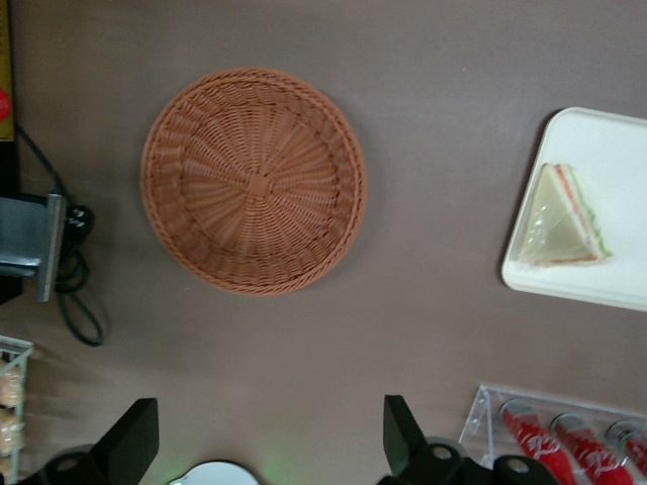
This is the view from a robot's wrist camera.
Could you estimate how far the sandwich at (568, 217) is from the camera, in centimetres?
I'd say 50.4cm.
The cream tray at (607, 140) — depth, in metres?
It's about 0.541m away.
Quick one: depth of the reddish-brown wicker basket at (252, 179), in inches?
About 21.5in.
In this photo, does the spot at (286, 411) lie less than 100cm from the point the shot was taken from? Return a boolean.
True
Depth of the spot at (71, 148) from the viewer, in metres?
Close to 0.549m.
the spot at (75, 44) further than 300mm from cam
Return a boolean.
True
